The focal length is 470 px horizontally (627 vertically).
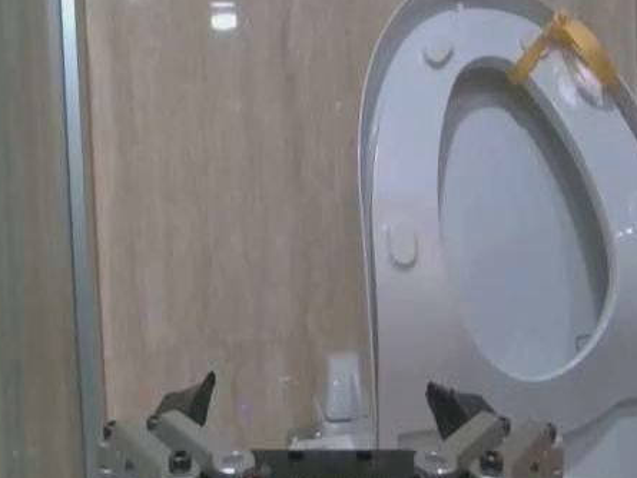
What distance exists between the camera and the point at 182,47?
0.84 meters

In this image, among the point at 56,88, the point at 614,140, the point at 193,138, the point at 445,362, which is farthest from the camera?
the point at 193,138

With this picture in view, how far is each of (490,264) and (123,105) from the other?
2.128 ft

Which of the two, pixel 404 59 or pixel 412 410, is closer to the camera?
pixel 412 410

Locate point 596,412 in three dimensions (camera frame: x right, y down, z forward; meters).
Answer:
(0.326, 0.154, 0.553)

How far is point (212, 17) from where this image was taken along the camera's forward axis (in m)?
0.84

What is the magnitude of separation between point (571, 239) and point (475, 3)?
0.27 m

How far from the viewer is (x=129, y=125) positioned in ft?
2.73

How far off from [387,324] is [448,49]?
28.3 centimetres

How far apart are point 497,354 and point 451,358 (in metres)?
0.11

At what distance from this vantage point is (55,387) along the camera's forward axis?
70.6 cm

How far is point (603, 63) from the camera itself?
582 millimetres

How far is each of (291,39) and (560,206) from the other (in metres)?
0.51

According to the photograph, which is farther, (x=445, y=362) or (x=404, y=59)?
(x=404, y=59)

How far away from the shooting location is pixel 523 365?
1.968ft

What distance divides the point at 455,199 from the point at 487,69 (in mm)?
135

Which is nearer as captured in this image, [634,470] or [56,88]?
[634,470]

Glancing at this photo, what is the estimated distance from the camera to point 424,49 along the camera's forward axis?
61.2 centimetres

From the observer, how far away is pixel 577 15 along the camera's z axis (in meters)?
0.95

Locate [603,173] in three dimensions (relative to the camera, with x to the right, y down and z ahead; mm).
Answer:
(345, -59, 577)

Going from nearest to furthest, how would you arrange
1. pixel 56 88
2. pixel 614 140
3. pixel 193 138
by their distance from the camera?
1. pixel 614 140
2. pixel 56 88
3. pixel 193 138

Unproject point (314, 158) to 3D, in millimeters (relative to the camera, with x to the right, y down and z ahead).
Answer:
(-11, -114, 877)

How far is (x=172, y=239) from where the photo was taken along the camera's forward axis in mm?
840
